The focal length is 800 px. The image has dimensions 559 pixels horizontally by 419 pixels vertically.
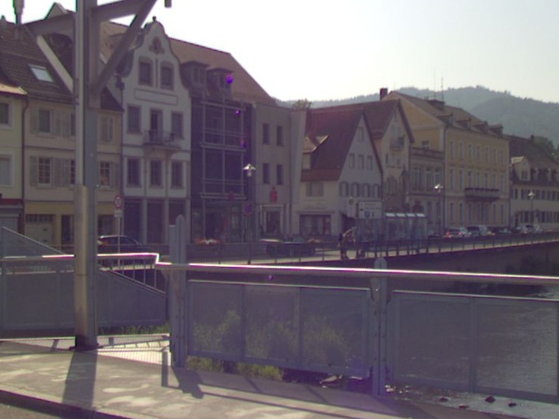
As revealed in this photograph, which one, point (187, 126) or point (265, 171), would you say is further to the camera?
point (265, 171)

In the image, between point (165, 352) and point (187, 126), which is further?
point (187, 126)

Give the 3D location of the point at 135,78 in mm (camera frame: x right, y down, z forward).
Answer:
(-9680, -8577, 53280)

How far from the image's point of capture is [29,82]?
47317 mm

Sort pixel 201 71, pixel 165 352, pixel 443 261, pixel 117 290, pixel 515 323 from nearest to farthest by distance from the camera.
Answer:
pixel 515 323 < pixel 117 290 < pixel 165 352 < pixel 443 261 < pixel 201 71

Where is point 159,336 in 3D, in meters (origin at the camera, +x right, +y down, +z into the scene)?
(-1.51, 1.54, 9.90)

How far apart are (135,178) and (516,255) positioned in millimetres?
35871

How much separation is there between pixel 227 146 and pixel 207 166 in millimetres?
3287

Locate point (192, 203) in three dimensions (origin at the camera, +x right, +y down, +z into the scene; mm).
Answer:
(-6626, -452, 60090)

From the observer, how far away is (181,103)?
5709cm

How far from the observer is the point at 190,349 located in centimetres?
2557

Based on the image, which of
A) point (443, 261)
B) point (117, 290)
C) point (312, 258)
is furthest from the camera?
point (443, 261)

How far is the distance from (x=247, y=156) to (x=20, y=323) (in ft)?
184

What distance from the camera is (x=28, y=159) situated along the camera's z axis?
45898mm

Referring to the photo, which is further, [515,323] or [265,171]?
[265,171]

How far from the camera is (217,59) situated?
7008cm

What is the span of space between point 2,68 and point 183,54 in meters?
21.1

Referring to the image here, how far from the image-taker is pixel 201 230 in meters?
59.1

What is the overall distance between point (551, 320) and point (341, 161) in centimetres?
7084

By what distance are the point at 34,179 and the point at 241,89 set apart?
25619 mm

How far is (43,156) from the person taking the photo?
46808 mm

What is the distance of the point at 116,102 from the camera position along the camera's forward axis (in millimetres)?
52025

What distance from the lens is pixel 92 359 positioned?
2466cm
